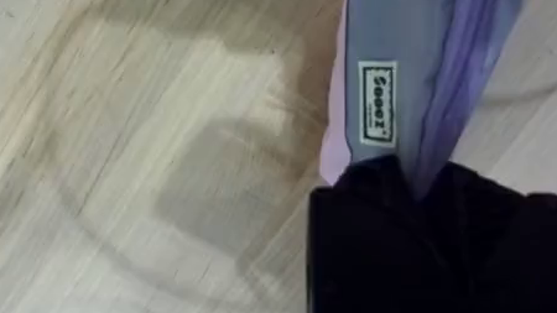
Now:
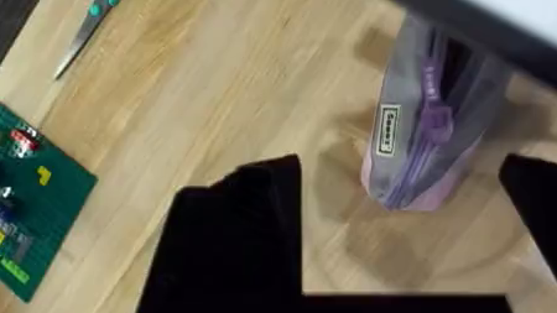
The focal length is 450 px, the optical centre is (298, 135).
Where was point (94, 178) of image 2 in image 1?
out of view
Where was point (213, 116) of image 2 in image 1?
[34, 70]
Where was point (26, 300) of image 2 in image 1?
out of view
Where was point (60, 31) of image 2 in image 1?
out of view
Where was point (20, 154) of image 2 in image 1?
out of view
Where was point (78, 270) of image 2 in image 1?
out of view
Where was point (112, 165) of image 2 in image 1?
out of view
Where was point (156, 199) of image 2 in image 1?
out of view
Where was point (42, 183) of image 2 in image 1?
out of view
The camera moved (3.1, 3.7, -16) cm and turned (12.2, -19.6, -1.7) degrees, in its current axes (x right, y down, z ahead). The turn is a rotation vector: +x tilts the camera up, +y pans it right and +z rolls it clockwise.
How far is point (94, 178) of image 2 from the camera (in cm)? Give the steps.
Match in image 1: out of view, so can't triangulate
Depth: about 47.2 cm
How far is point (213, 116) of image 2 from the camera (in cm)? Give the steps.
Match in image 1: (34, 70)
Lens distortion: small
With the camera's turn undone = (34, 70) rotated by (-12.2, 19.6, 1.7) degrees = (214, 165)
Shift in y = 165 - 116 = 49 px
Pixels from centre = 165 - 135 = 30 px
Depth = (focal length * move down - pixels from centre * move ahead) / shift = (450 * 3.7 - 30 * (-16)) / 49 = (1665 - (-480)) / 49 = 2145 / 49 = 43.8 cm
